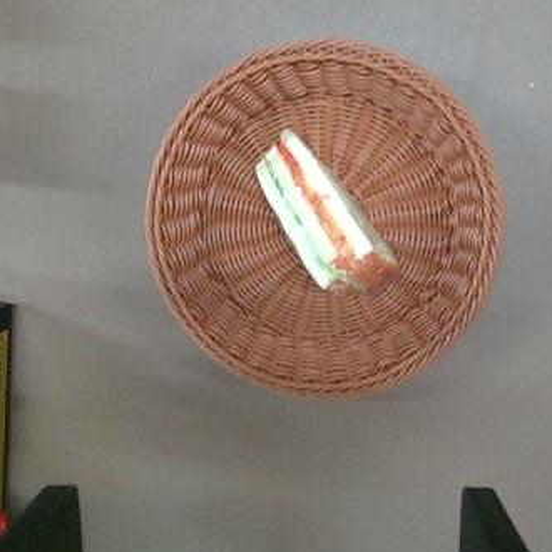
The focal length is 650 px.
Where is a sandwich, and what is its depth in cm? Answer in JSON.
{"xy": [323, 211], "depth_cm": 48.0}
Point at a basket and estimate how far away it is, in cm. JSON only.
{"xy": [211, 290], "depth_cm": 58.1}
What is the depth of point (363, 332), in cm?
58.4
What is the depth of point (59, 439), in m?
0.642
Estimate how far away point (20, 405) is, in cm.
63.7
